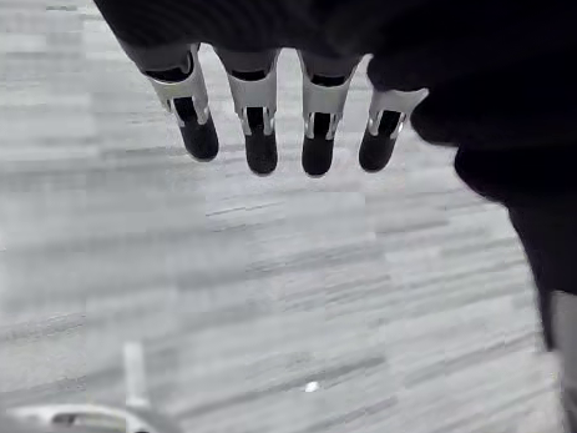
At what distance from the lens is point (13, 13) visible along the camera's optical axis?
68.0 cm

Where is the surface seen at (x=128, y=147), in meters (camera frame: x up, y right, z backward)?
(0.111, -0.256, -0.650)

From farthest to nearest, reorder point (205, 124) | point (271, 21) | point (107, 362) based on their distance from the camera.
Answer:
point (107, 362)
point (205, 124)
point (271, 21)

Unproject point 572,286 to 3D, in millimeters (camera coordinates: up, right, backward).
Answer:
(-11, 46, -56)

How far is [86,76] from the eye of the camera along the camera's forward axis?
0.675m

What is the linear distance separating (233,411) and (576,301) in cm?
56.5

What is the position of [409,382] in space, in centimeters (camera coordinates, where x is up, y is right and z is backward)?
(-28.5, 20.7, -61.6)

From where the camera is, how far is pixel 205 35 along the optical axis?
0.261ft

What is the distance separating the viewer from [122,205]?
61.5cm

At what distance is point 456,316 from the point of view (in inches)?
27.07

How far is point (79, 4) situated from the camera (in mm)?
718

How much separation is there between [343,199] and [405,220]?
0.139 metres

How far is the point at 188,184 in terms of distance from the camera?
25.76 inches

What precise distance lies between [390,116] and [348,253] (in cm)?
56.5

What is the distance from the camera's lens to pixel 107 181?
623 mm

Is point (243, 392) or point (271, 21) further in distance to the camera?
point (243, 392)

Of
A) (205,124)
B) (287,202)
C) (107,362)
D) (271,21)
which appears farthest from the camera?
(287,202)

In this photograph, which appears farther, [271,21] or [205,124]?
[205,124]

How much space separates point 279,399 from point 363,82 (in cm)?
67.4

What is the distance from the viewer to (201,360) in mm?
558

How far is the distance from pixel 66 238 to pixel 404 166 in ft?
2.033

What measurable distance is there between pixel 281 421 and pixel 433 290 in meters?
0.361
